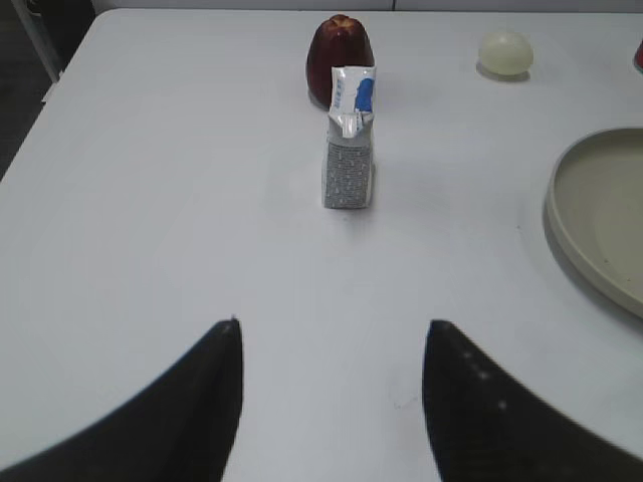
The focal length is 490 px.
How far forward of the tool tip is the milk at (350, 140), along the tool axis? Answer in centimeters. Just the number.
25.8
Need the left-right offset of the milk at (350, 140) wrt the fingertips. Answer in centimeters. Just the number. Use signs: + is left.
-1.5
